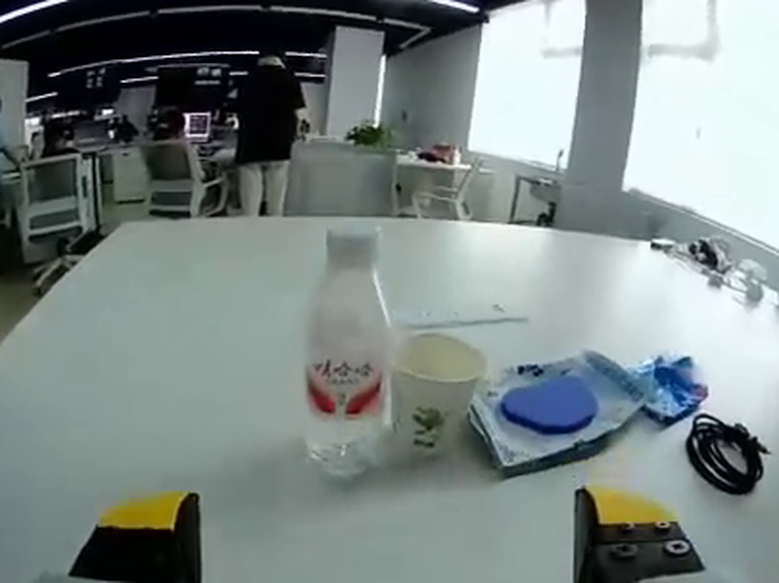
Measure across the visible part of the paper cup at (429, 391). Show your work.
Real span ≈ 9.2 cm
Opposite edges: (408, 447), (450, 338)
Span in pixels = √((450 - 408)² + (447 - 338)²) = 117 px
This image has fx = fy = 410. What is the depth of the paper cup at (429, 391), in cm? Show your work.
Depth = focal length · real span / span in pixels = 410 · 9.2 / 117 = 32.2 cm
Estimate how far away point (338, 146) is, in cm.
156.3
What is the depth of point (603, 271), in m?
0.876
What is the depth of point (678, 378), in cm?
42.2
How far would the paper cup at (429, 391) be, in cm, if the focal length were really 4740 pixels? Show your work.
Depth = focal length · real span / span in pixels = 4740 · 9.2 / 117 = 372.7 cm
